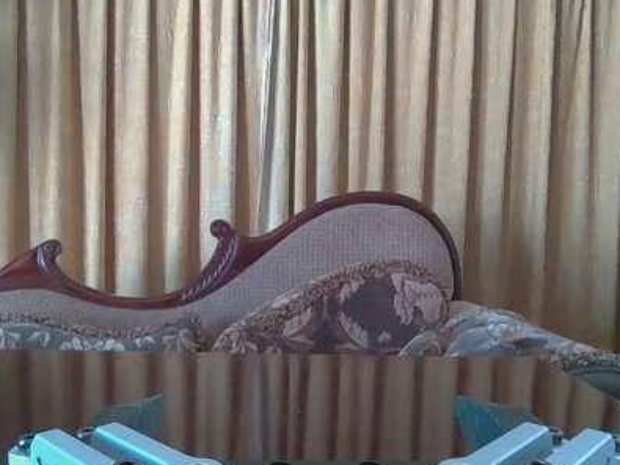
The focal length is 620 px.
Who's closer to the camera, the spot at pixel (54, 286) or the spot at pixel (355, 102)?
Answer: the spot at pixel (54, 286)
Can you tell how far the spot at pixel (517, 316) is from the camera?
Answer: 5.8 feet
What's the depth to the spot at pixel (336, 22)?
Answer: 8.5 feet
Tell me the distance between the camera and the spot at pixel (121, 200).
Answer: 8.2 feet
